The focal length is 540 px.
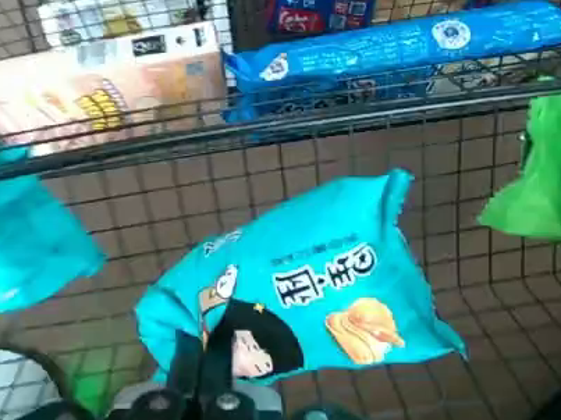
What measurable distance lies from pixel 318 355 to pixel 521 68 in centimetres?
26.3

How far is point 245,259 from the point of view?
0.514 feet

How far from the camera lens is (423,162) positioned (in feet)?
1.895

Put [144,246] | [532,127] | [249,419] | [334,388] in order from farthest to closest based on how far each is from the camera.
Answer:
[334,388] > [144,246] > [532,127] > [249,419]

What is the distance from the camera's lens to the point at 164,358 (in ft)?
0.527

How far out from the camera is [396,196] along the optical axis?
15.1 cm

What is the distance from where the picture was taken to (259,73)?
0.323 meters

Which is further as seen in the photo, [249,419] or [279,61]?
[279,61]

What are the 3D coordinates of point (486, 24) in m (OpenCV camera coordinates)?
(0.125, -0.113, 0.329)

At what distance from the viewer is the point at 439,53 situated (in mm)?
326

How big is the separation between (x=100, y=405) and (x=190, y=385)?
0.656 metres

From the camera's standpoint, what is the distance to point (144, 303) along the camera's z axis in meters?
0.164

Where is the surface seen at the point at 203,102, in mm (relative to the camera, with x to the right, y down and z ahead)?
(-50, -71, 346)

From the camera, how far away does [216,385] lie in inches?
4.75

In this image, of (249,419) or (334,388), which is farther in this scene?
(334,388)

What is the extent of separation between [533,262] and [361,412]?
298mm

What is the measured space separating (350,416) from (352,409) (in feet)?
2.281

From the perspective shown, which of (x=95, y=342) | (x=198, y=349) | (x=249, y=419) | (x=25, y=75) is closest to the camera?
(x=249, y=419)

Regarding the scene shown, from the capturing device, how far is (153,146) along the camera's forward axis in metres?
0.144

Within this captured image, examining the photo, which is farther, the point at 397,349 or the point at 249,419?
the point at 397,349

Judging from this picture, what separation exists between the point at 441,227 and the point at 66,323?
1.474 feet

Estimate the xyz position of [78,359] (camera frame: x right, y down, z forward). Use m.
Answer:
(-0.250, 0.185, 0.663)

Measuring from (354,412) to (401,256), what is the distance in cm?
66.7
